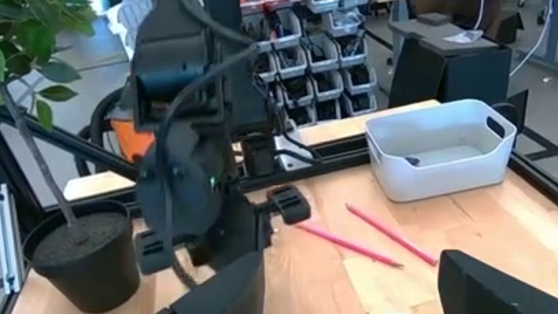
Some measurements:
The actual distance between the surface at (124, 202) and the surface at (150, 170) is close to 42.2 cm.
Of the surface at (124, 202) and the surface at (279, 44), the shallower in depth is the surface at (124, 202).
The depth of the surface at (146, 96) is 39.1 cm.
